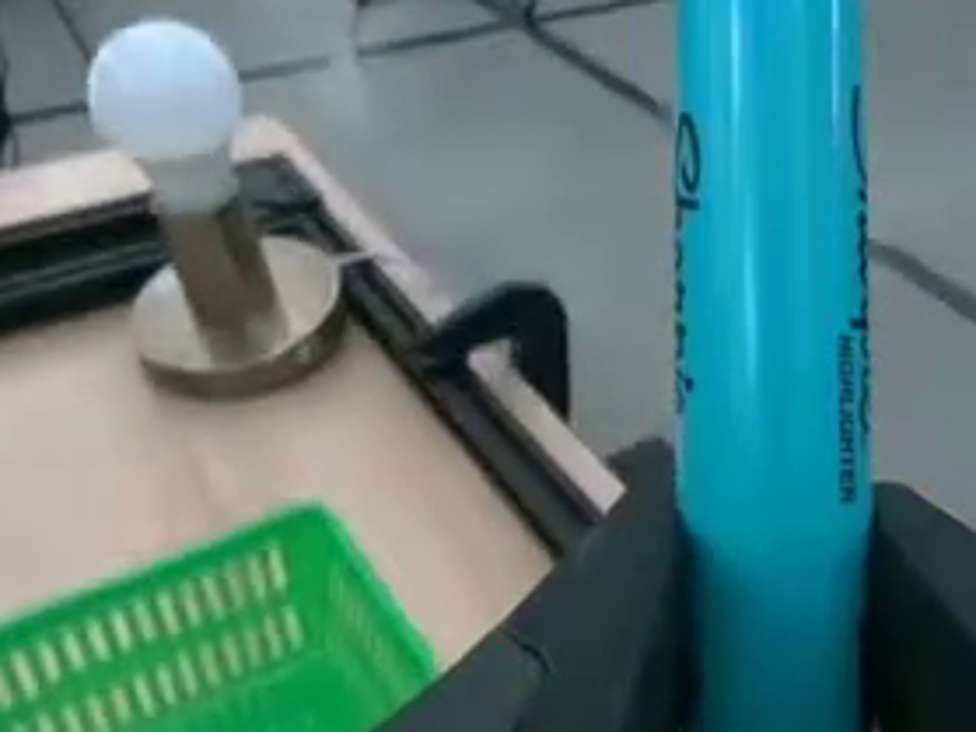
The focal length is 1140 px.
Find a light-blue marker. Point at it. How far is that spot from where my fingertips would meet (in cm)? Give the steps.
Where the fingertips would meet: pixel (773, 524), depth: about 10.9 cm
Light-blue marker: pixel (771, 152), depth: about 9.1 cm
Forward = object depth - fingertip depth = 9.1 - 10.9 = -1.8 cm
Right of the fingertips: about -0.2 cm
Down from the fingertips: about -3.3 cm
Distance = sqrt(forward^2 + right^2 + down^2) = sqrt((-1.8)^2 + (-0.2)^2 + (-3.3)^2) = 3.8 cm
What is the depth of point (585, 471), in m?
0.457
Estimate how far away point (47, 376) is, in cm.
51.1
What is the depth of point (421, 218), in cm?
233.5
